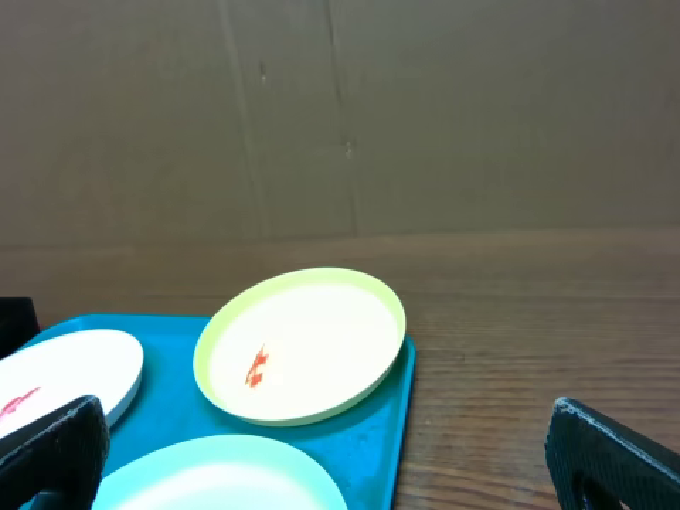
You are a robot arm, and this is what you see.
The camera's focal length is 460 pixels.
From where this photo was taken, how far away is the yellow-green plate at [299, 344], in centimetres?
roughly 41.6 centimetres
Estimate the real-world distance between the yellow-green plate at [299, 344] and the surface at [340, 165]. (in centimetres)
roughly 29.4 centimetres
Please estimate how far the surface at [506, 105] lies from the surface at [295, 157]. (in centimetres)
roughly 27.7 centimetres
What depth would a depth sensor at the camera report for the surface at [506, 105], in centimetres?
roughly 54.2 centimetres
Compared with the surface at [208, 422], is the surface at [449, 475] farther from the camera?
no
